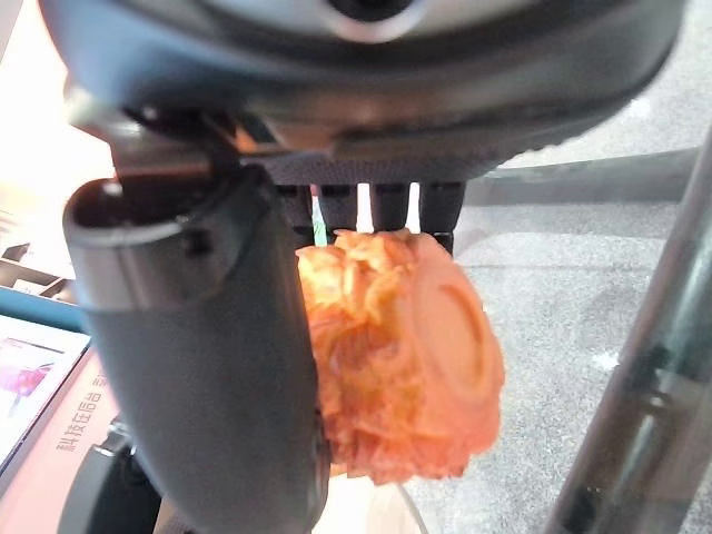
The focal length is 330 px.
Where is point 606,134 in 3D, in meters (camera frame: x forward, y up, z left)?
(0.556, 0.239, -0.417)

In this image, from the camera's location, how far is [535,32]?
1.60 inches

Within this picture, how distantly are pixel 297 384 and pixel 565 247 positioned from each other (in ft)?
1.93

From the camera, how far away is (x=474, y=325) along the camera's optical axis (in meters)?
0.10

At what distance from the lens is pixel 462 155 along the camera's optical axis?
6.1 cm

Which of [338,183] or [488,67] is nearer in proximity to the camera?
[488,67]

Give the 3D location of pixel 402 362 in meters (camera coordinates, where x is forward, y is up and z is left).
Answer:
(0.087, -0.022, -0.012)

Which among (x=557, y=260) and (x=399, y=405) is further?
(x=557, y=260)

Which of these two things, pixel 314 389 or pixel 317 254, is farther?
pixel 317 254

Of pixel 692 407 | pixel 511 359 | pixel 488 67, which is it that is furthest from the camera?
pixel 511 359

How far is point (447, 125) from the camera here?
51 millimetres

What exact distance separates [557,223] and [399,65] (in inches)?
24.61

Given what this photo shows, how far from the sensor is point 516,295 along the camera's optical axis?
0.58 m

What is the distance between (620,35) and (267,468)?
0.289 feet

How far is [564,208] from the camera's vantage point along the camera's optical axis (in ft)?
1.85

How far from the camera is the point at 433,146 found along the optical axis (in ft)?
0.18

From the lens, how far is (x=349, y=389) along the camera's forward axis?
0.279 feet

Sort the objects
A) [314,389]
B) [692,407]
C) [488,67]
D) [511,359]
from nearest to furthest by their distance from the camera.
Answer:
[488,67] < [314,389] < [692,407] < [511,359]

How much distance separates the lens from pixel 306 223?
0.12 metres

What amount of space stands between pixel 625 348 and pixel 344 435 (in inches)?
6.36

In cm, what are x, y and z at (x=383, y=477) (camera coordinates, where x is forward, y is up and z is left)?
(9.0, -5.4, -0.7)

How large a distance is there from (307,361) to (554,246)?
0.59m

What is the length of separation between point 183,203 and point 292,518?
0.231ft
